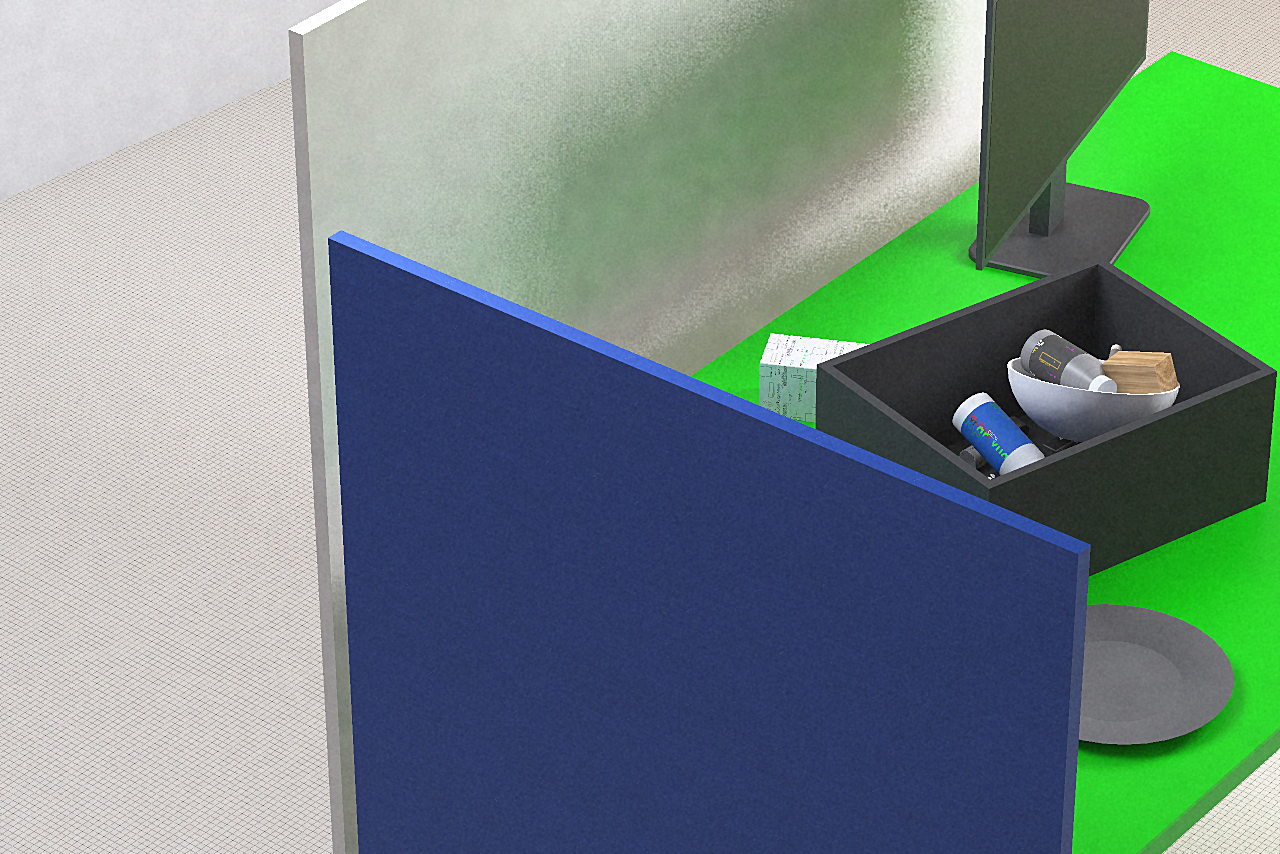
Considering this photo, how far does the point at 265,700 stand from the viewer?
615.1 centimetres

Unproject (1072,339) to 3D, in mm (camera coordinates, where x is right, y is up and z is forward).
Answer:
(492, 100, 5016)

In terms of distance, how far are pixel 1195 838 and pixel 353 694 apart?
1.532 m

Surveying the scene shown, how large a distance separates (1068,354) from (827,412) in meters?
0.273

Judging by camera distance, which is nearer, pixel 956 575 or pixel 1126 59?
pixel 956 575

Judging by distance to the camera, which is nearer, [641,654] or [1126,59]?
[641,654]

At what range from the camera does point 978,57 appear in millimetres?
5654

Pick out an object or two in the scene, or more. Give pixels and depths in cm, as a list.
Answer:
- plate (1148,676): 460.0 cm
- monitor (1043,125): 519.2 cm

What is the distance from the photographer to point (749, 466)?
4234mm

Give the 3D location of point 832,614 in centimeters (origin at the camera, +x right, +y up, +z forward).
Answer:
(18.5, -18.1, 425.0)

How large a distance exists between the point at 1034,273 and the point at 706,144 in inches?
16.81

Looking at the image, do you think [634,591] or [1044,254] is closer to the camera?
[634,591]

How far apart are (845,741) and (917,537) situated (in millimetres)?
284

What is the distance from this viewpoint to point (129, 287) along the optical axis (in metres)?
7.094

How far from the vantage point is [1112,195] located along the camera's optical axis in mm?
5434

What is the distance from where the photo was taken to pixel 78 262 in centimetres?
716.1

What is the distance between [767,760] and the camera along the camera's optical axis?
4.405 meters

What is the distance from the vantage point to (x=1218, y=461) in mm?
4801
